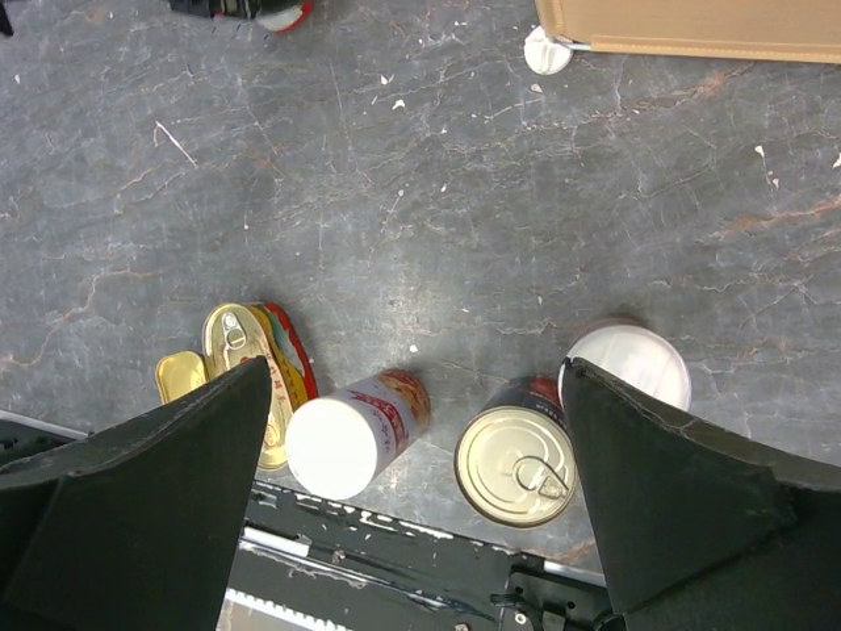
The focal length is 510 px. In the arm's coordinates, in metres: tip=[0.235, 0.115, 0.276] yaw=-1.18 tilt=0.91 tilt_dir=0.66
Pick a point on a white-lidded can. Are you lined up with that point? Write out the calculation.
White-lidded can: pixel (346, 434)
Going straight down, the gripper lands at: (527, 331)
Error right in the image ≈ -0.096 m
Error up in the image ≈ -0.060 m
Image right, in the arm's axes = (cos(yaw), sin(yaw)) = (cos(-1.18), sin(-1.18)) = (0.381, -0.925)
Image up, in the arm's axes = (-sin(yaw), cos(yaw)) = (0.925, 0.381)
Move = error right × image right + error up × image up = -0.096 × (0.381, -0.925) + (-0.060) × (0.925, 0.381) = (-0.092, 0.066) m
Goal = tip + move = (0.235, 0.115) + (-0.092, 0.066) = (0.143, 0.181) m
Length of the move = √((-0.092)² + 0.066²) = 0.113 m
Lined up (within 0.02 m)? 0.113 ≥ 0.02, so no
